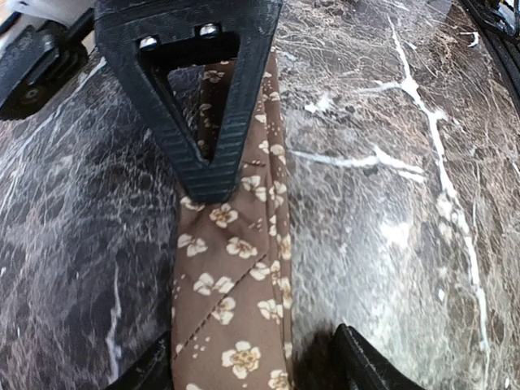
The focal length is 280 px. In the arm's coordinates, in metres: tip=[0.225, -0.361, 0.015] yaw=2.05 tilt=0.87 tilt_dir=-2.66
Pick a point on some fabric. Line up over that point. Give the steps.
Fabric: pixel (231, 344)
Spot straight below the gripper: (259, 343)
Gap right in the picture ≈ -0.008 m
Gap up in the picture ≈ 0.001 m
Picture right, in the arm's axes = (cos(yaw), sin(yaw)) = (cos(2.05), sin(2.05)) = (-0.461, 0.887)
Picture up, in the arm's axes = (-sin(yaw), cos(yaw)) = (-0.887, -0.461)
Move = gap right × picture right + gap up × picture up = -0.008 × (-0.461, 0.887) + 0.001 × (-0.887, -0.461) = (0.003, -0.008) m
Goal = tip + move = (0.225, -0.361) + (0.003, -0.008) = (0.228, -0.369) m
Length of the move = √(0.003² + (-0.008)²) = 0.009 m
Already lined up (within 0.02 m)? 0.009 < 0.02, so yes
